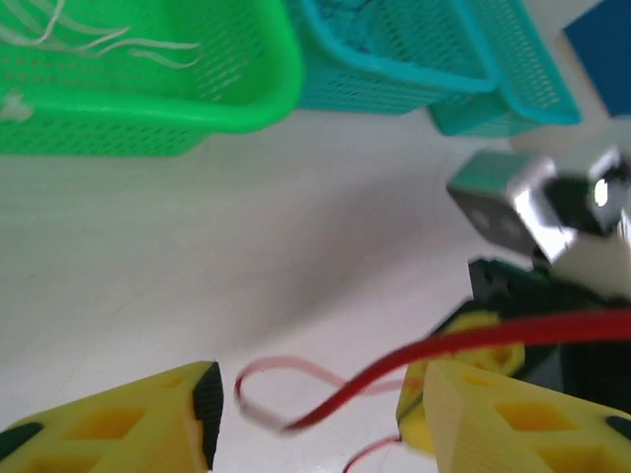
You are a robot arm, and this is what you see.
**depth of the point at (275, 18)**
0.240 meters.

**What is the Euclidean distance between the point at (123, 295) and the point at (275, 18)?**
0.191 meters.

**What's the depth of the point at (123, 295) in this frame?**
0.222 meters.

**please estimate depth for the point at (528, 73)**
0.603 meters.

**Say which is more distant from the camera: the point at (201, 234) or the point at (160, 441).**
The point at (201, 234).

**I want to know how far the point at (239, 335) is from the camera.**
0.254 meters.

